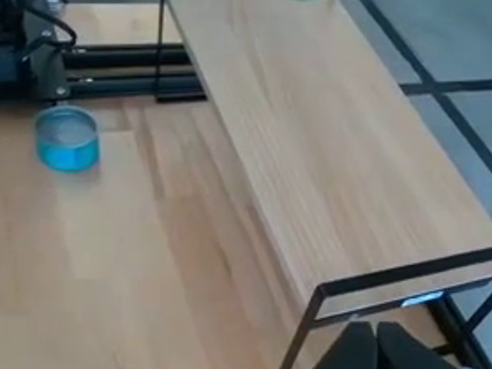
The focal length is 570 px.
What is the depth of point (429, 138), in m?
0.541
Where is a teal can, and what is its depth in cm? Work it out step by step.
Location: (67, 140)
Endpoints: (67, 106), (67, 172)
Apparent size = 172 - 106 = 66 px
Actual size ≈ 7.1 cm
Depth = focal length × actual size / apparent size = 570 × 7.1 / 66 = 61.3 cm
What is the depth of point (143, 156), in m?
0.637
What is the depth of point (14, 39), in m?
0.593
